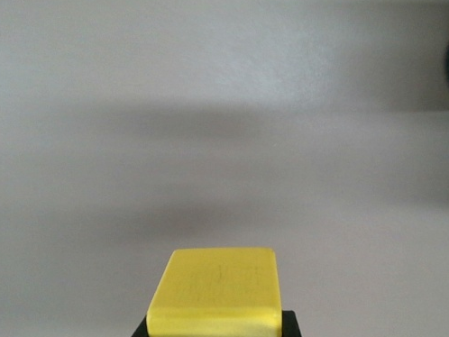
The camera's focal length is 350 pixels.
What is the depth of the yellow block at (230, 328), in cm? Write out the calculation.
Physical size: about 4.8 cm
Edge pixels: (148, 328), (280, 328)
Size in the image = 280 - 148 = 132 px
Distance = focal length * physical size / size in the image = 350 * 4.8 / 132 = 12.7 cm
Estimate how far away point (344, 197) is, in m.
0.381
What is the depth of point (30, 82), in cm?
35.5
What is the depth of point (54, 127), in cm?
36.8
